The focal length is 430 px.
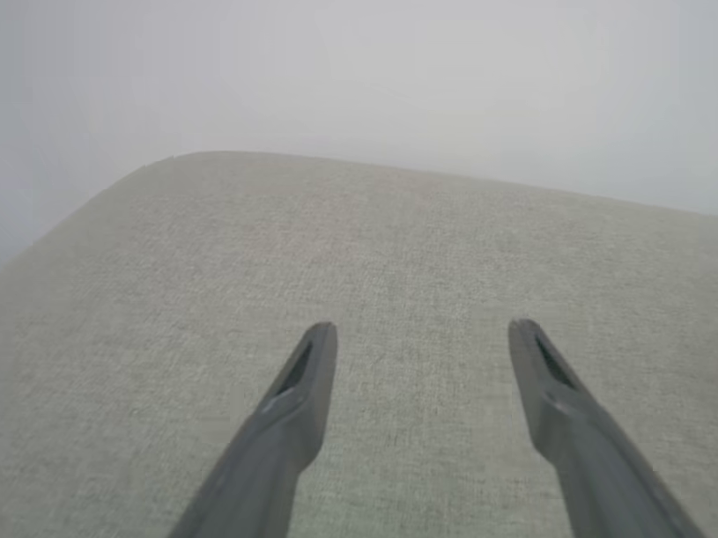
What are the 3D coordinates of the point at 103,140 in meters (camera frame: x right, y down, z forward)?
(-0.335, -0.171, 0.619)

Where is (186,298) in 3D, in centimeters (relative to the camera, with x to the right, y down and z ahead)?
(-9.4, 1.6, 25.5)

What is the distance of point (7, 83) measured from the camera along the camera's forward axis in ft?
1.93

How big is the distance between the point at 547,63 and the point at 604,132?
0.374 ft

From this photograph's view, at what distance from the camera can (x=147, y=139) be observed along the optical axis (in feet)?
1.99

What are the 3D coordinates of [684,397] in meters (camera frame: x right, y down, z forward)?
(0.153, 0.061, 0.182)

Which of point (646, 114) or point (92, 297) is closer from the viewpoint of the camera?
point (92, 297)

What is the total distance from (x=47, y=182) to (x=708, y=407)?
0.81 meters

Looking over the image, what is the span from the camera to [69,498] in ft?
0.56

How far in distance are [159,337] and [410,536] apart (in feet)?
0.51

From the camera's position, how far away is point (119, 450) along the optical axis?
18.4 cm

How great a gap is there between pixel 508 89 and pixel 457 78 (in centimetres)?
6.1

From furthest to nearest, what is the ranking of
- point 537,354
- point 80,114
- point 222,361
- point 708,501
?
1. point 80,114
2. point 222,361
3. point 708,501
4. point 537,354

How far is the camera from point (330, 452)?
17.8cm

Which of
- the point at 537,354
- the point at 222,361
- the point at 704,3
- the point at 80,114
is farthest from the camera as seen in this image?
the point at 80,114

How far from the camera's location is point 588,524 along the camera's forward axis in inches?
2.40

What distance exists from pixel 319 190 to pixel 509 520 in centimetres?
27.1

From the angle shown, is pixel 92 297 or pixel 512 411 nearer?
pixel 512 411

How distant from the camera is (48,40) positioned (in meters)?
0.54

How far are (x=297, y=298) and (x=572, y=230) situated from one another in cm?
19.5

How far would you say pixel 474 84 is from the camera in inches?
19.08

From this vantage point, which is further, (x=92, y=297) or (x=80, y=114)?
(x=80, y=114)

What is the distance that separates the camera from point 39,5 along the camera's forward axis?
519 millimetres
